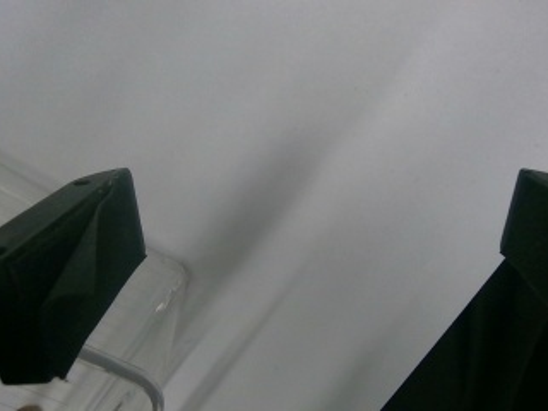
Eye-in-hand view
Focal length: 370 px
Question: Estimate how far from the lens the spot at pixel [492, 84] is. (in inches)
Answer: ~6 inches

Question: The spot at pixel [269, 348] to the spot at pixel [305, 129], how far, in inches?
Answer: ~4 inches

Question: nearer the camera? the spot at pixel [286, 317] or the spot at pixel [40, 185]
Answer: The spot at pixel [40, 185]

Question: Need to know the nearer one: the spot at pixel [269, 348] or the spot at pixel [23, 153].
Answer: The spot at pixel [23, 153]

